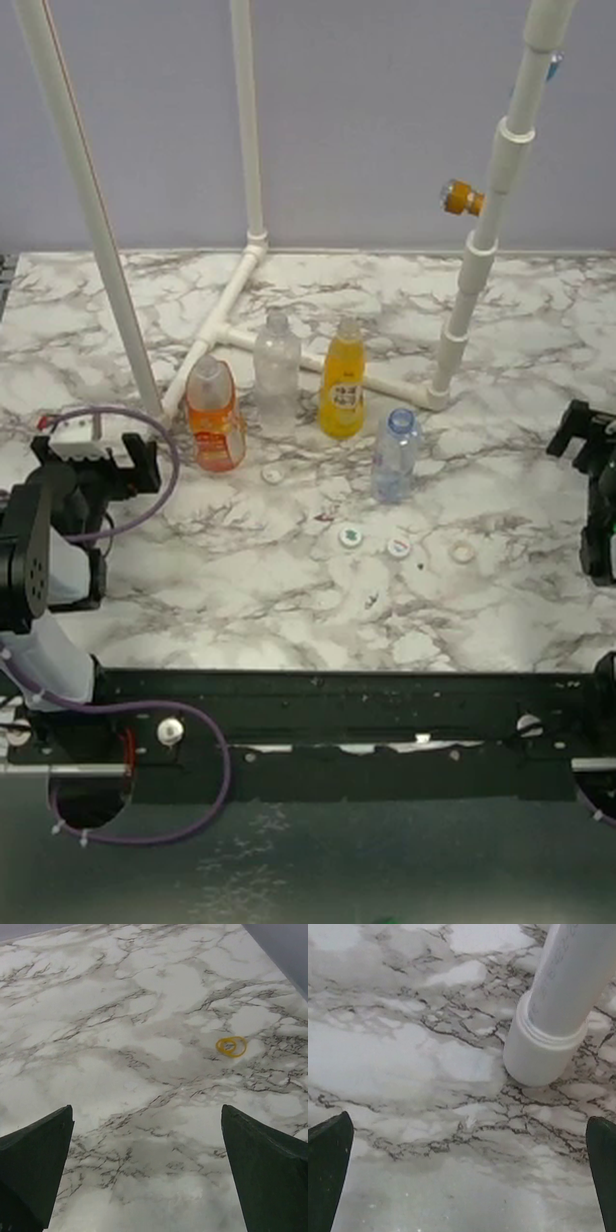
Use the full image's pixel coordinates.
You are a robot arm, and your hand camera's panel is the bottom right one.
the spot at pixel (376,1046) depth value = 22 centimetres
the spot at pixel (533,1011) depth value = 16 centimetres
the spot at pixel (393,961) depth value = 25 centimetres
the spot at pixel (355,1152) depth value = 19 centimetres
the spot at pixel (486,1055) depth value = 22 centimetres
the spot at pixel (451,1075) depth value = 21 centimetres
